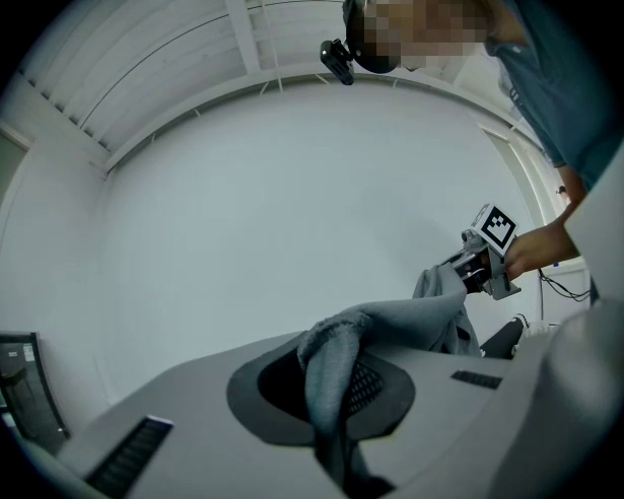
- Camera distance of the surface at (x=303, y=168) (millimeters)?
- 689 mm
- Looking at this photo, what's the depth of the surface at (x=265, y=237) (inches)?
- 24.8 in
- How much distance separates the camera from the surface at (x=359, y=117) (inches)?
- 29.8 in
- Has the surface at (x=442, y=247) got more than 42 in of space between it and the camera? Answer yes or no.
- No
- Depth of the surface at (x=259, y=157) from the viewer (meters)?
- 0.714 m
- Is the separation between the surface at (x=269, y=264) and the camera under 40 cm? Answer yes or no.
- No
